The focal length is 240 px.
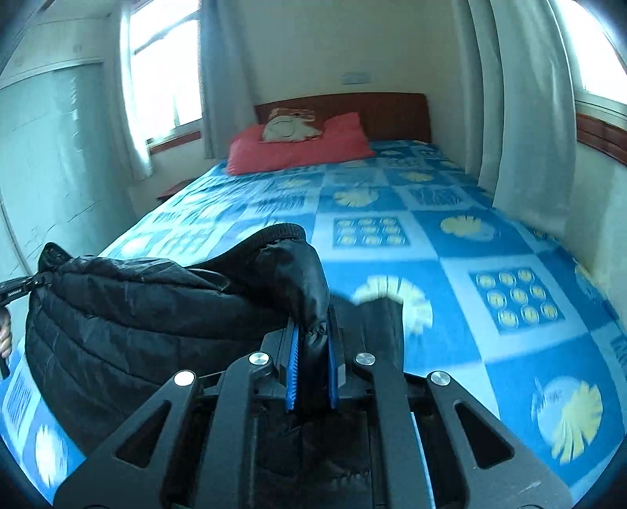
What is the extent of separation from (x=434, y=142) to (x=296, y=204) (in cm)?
115.9

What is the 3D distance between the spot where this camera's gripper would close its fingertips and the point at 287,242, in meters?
0.046

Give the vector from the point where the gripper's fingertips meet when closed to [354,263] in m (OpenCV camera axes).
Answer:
(0.074, -0.020, 0.308)

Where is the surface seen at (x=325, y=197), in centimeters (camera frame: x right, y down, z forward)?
(3.6, -17.8, 74.3)

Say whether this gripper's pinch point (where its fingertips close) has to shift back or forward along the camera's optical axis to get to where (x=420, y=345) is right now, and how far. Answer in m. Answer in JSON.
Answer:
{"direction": "forward", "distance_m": 0.146}

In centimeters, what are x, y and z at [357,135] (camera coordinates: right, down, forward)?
(24.8, -66.1, 121.9)

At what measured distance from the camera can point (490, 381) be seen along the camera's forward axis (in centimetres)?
20.1

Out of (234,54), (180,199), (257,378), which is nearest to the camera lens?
(257,378)

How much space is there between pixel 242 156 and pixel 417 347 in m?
1.306

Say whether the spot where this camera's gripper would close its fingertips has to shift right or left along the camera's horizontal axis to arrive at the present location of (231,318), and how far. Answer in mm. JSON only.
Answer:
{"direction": "left", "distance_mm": 52}

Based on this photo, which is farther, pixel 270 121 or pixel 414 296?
pixel 270 121

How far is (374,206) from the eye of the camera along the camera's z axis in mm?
641

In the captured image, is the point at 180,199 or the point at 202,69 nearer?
the point at 180,199

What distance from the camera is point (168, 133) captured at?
175.2 centimetres

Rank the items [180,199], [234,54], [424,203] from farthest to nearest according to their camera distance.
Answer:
1. [234,54]
2. [180,199]
3. [424,203]

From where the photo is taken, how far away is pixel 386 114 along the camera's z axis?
4.365ft

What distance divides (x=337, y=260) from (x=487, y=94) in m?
0.602

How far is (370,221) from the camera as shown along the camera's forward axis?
22.44 inches

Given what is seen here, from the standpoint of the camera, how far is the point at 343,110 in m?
1.362

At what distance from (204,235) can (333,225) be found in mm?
361

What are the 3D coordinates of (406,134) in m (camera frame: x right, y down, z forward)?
(0.608, -0.778, 1.360)

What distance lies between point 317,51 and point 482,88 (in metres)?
1.262

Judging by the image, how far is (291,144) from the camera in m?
1.210

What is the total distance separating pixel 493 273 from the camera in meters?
0.352

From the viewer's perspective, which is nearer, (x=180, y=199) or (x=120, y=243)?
(x=120, y=243)

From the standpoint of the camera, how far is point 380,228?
53.5cm

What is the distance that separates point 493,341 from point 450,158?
1131mm
